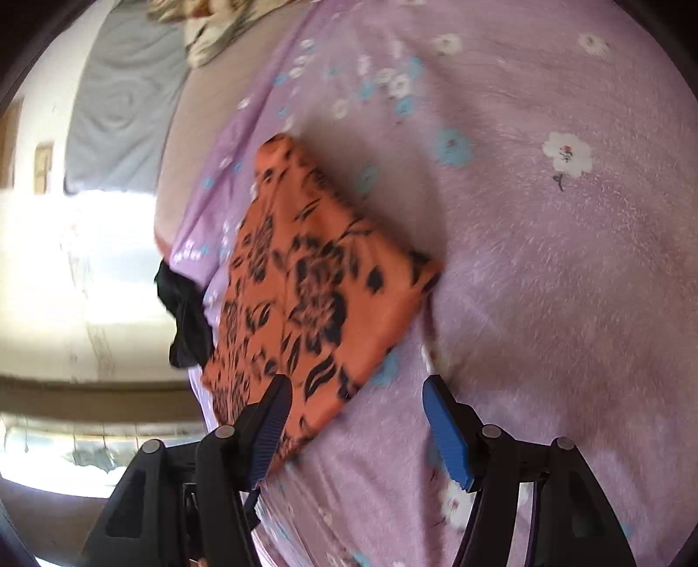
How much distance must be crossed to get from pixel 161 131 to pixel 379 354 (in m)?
0.692

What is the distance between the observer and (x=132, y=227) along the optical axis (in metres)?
1.285

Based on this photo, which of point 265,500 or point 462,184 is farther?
point 265,500

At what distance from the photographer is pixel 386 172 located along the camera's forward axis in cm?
15.0

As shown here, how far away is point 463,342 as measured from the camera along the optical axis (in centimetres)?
11.0

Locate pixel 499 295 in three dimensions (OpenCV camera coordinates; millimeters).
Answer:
(59, -4, 97)

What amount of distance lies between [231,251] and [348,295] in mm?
389

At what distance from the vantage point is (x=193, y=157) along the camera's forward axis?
39.6 cm

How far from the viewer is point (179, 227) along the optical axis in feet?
1.571

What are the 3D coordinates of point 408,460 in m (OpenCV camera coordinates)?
(0.030, 0.084, 0.128)

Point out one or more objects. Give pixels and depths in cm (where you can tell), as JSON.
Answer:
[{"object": "crumpled black garment", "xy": [188, 314], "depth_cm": 60.4}, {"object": "grey sheet", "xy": [122, 109]}, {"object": "lilac flowered bedspread", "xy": [545, 284], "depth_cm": 8.1}, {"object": "beige patterned garment", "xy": [196, 26]}]

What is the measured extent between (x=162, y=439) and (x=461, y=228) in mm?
1400

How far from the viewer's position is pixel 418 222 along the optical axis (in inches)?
5.15

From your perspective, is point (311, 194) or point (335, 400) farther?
point (311, 194)

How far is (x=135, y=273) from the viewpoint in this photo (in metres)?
1.433

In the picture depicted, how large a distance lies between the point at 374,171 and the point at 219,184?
1.359 feet

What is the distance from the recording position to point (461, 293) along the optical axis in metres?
0.111

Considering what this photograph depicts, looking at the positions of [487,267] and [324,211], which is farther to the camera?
[324,211]
